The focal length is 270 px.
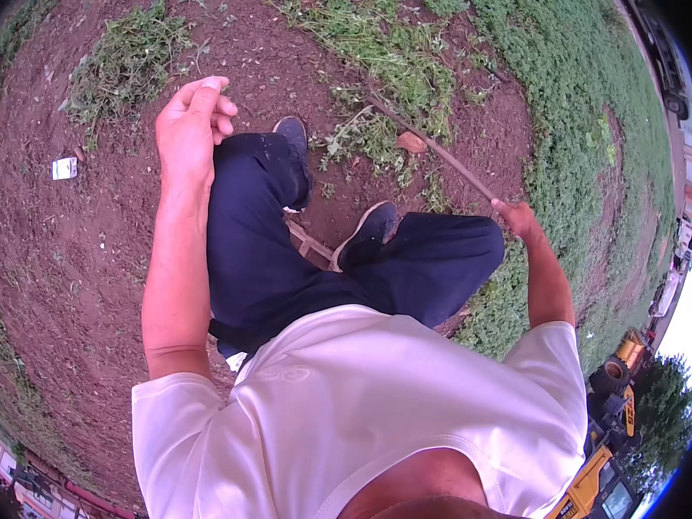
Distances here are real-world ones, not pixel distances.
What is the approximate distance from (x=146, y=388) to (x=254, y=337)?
0.21 meters

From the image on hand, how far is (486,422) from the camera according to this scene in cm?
16.4

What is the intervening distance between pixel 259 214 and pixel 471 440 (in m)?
0.32

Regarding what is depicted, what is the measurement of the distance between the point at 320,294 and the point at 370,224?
38.9 cm

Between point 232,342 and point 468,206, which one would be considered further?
point 468,206

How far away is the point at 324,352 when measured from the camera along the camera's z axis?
0.929ft

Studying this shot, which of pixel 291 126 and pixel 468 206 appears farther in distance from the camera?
pixel 468 206

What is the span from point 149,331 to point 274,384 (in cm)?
17.4

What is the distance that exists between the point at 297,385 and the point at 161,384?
151 millimetres

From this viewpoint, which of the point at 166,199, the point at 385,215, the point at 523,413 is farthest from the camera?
the point at 385,215

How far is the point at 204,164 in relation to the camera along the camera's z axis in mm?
213

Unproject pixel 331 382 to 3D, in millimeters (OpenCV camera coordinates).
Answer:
(-12, 114, 227)

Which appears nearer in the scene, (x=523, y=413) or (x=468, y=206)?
(x=523, y=413)

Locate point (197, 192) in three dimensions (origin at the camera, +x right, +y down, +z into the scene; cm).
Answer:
(-14.6, -6.7, 22.7)

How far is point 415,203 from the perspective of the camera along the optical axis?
2.819ft

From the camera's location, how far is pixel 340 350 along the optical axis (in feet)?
0.94

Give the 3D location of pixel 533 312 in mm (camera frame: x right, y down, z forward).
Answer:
(332, 93, 376)

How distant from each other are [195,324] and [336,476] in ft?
0.78

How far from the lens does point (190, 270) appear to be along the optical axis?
259mm

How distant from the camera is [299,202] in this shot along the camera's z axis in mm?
680

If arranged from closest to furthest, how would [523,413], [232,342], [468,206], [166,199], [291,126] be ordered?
[523,413] → [166,199] → [232,342] → [291,126] → [468,206]

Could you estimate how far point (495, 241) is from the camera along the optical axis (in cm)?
44.1

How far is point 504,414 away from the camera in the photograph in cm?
16.9
